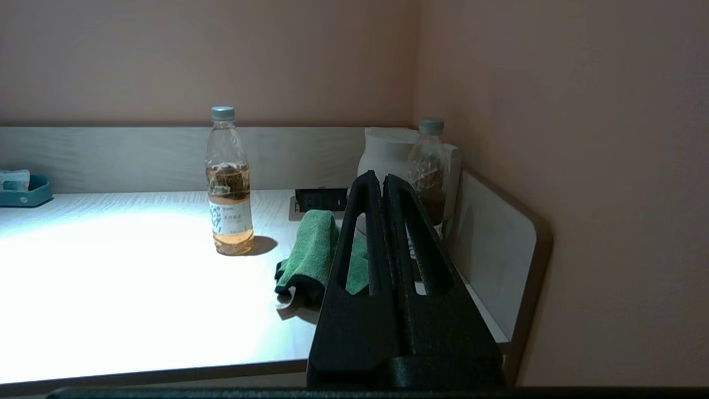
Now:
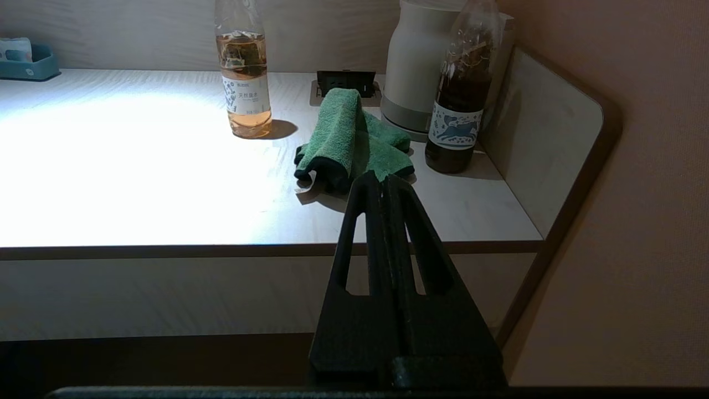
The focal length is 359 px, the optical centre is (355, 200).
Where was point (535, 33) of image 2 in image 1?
[477, 159]
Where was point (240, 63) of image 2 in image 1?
[226, 190]
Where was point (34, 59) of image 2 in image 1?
[30, 187]
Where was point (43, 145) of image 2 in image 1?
[28, 272]
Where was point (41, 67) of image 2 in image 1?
[36, 195]
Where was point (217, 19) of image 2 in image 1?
[208, 155]
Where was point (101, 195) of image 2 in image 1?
[84, 321]
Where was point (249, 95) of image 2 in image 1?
[233, 217]
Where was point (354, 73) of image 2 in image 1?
[329, 190]
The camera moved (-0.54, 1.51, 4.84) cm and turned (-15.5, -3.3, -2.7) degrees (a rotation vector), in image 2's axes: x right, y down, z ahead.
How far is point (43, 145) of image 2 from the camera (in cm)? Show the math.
Same point in image 1: (28, 272)
Lens distortion: small
Corrected for the turn = (28, 272) rotated by (15.5, 3.3, 2.7) degrees = (67, 159)
Shift in x = 67 − 43 = 24 px
Pixels from centre = 67 − 355 = -288 px
Depth = (focal length × move right − pixels from centre × move ahead) ÷ shift = (359 × (-0.54) − (-288) × 4.84) ÷ 24 = (-193.86 − (-1393.92)) ÷ 24 = 1200.06 ÷ 24 = 50.0 cm
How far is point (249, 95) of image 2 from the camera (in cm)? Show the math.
Same point in image 1: (233, 217)
Lens distortion: small
Corrected for the turn = (233, 217) rotated by (15.5, 3.3, 2.7) degrees = (255, 114)
Shift in y = 114 − 95 = 19 px
Pixels from centre = 114 − 200 = -86 px
Depth = (focal length × move down − pixels from centre × move ahead) ÷ shift = (359 × 1.51 − (-86) × 4.84) ÷ 19 = (542.09 − (-416.24)) ÷ 19 = 958.33 ÷ 19 = 50.4 cm
